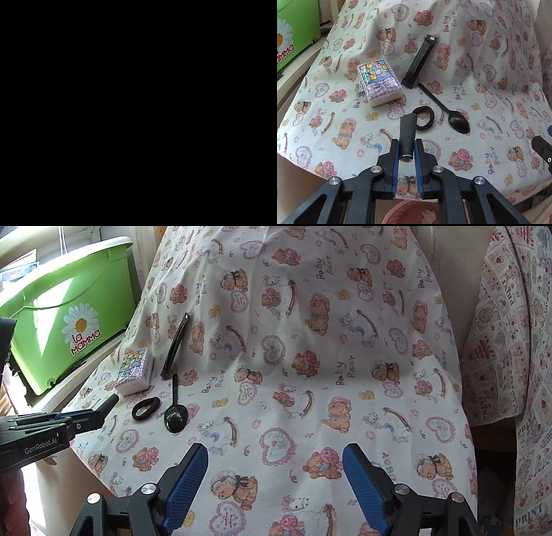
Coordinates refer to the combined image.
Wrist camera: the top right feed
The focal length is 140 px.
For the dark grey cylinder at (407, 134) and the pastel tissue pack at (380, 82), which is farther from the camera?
The pastel tissue pack.
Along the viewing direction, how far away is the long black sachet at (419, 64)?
Approximately 22.1 cm.
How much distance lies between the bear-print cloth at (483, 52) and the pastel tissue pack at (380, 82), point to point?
Approximately 20.0 cm.
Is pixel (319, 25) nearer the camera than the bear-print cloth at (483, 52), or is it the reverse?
The bear-print cloth at (483, 52).
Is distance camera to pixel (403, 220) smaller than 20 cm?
No.
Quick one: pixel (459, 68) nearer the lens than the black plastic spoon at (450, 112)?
No.
